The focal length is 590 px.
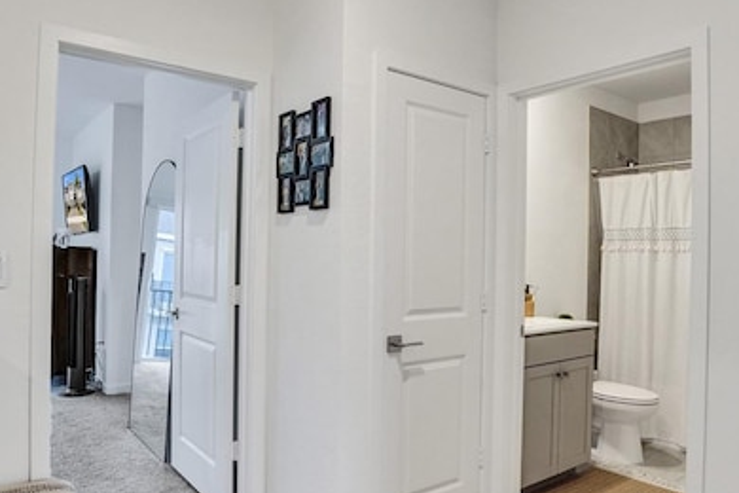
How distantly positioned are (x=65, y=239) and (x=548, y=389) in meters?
5.06

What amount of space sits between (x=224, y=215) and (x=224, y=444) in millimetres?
1096

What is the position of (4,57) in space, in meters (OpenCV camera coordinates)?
(-1.29, -0.67, 2.08)

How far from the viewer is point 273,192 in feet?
8.85

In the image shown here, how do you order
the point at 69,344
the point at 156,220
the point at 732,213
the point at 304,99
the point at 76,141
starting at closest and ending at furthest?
the point at 732,213, the point at 304,99, the point at 156,220, the point at 69,344, the point at 76,141

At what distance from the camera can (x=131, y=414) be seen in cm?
409

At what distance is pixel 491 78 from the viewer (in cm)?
281

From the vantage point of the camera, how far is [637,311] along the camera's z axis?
4.10 m

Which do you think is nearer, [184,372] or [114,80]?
[184,372]

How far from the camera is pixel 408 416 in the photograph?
2.49 m

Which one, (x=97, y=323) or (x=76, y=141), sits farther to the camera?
(x=76, y=141)

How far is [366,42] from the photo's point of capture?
2.35m

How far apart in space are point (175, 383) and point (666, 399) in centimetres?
316

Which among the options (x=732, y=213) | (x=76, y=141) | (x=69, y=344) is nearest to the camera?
(x=732, y=213)

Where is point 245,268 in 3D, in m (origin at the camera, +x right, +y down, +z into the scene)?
(-0.58, 0.10, 2.72)

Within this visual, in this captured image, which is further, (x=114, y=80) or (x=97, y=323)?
(x=97, y=323)

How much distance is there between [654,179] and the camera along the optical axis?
403 cm

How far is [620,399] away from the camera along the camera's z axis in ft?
11.5

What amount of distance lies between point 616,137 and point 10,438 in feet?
14.0

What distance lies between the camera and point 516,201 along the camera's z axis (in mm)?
2793

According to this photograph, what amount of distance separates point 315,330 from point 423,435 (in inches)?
26.7

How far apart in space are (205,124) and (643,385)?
3.31 m

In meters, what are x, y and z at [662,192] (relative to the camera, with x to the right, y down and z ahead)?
(1.97, -0.36, 4.00)
